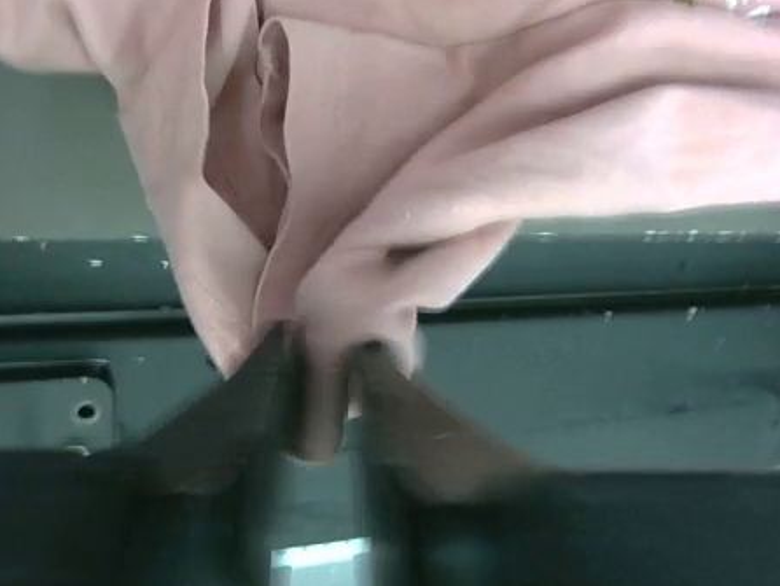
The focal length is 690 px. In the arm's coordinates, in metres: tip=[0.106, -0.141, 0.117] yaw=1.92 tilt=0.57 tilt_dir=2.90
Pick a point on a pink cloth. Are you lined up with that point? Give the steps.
Pink cloth: pixel (385, 42)
Going straight down, the gripper lands at: (284, 281)
Offset right in the picture ~ 0.051 m
Offset up in the picture ~ 0.050 m
Picture right, in the arm's axes = (cos(yaw), sin(yaw)) = (cos(1.92), sin(1.92)) = (-0.342, 0.940)
Picture up, in the arm's axes = (-sin(yaw), cos(yaw)) = (-0.940, -0.342)
Move = offset right * picture right + offset up * picture up = 0.051 * (-0.342, 0.940) + 0.050 * (-0.940, -0.342) = (-0.064, 0.031) m
Goal = tip + move = (0.106, -0.141) + (-0.064, 0.031) = (0.042, -0.110) m
Length of the move = sqrt((-0.064)**2 + 0.031**2) = 0.071 m
Lined up (within 0.02 m)? 0.071 >= 0.02, so no
